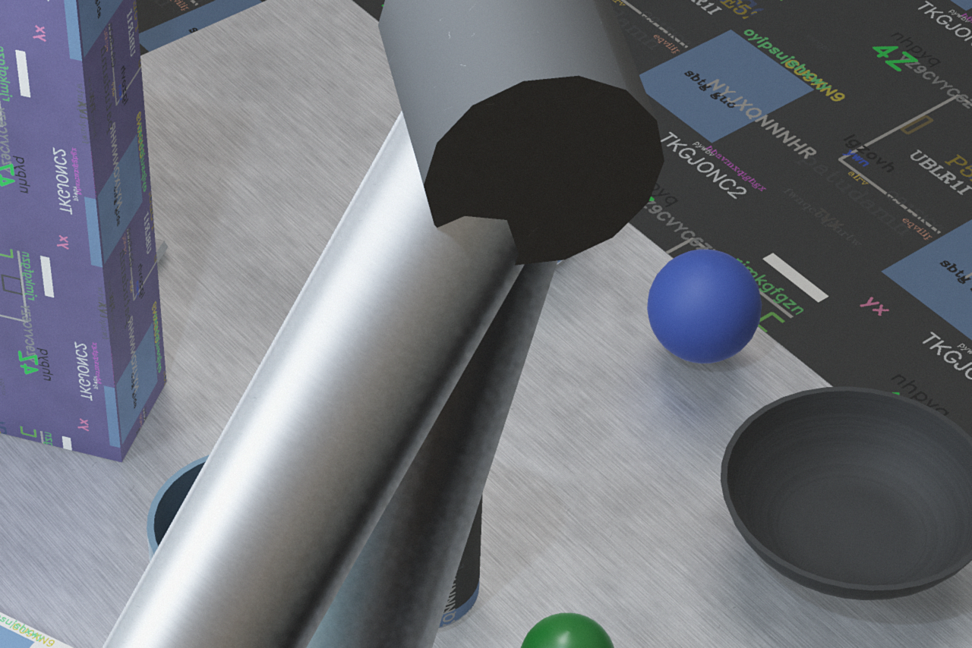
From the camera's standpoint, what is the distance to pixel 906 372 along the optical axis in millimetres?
2239

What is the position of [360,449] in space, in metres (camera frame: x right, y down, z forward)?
(-0.032, 0.032, 0.690)

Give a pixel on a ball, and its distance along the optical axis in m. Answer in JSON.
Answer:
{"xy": [704, 306], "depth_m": 1.302}

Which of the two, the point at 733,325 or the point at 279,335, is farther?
the point at 733,325

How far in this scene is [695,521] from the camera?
1263 mm

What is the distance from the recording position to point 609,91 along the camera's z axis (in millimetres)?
660

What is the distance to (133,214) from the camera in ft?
3.997

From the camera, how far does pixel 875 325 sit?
2.279 metres

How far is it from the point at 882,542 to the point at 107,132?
40.6cm

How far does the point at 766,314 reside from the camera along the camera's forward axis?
2.286m

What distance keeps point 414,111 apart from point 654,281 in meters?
0.656

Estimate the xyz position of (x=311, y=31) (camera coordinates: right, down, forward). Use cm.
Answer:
(-10.0, -16.7, 153.1)

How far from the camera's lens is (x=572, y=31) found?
0.670 meters

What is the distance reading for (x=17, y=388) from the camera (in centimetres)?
126.7

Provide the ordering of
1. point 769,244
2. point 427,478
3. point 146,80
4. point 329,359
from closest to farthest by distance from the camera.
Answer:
1. point 329,359
2. point 427,478
3. point 146,80
4. point 769,244

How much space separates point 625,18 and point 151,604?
1931 mm

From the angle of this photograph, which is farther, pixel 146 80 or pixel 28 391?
pixel 146 80

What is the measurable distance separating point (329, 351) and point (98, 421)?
59.8cm
